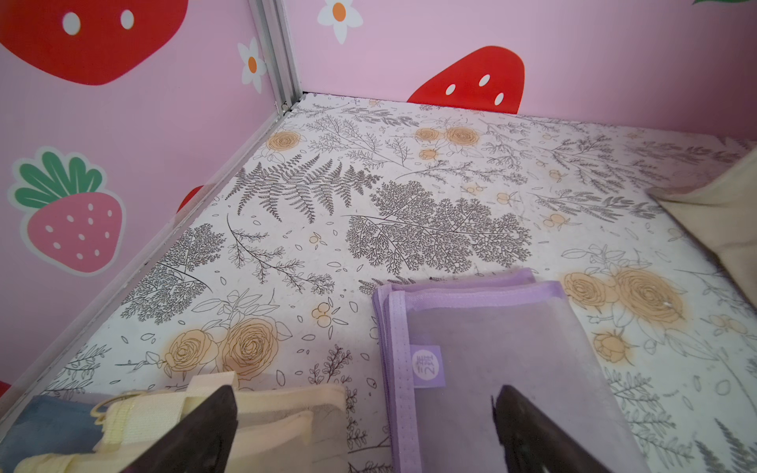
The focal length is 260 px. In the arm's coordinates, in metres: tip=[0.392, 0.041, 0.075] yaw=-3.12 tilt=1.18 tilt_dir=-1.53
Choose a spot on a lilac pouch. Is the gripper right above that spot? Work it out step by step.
Lilac pouch: pixel (469, 339)
Going straight down, the gripper lands at: (375, 427)
Gap right in the image ≈ 0.061 m
Gap up in the image ≈ 0.044 m
Image right, in the arm's axes = (cos(yaw), sin(yaw)) = (cos(-3.12), sin(-3.12)) = (-1.000, -0.022)
Image up, in the arm's axes = (-sin(yaw), cos(yaw)) = (0.022, -1.000)
Move = gap right * image right + gap up * image up = 0.061 * (-1.000, -0.022) + 0.044 * (0.022, -1.000) = (-0.060, -0.045) m
Goal = tip + move = (0.392, 0.041) + (-0.060, -0.045) = (0.332, -0.004) m
Distance to move = sqrt((-0.060)^2 + (-0.045)^2) = 0.075 m
Lined up (within 0.02 m)? 0.075 >= 0.02, so no
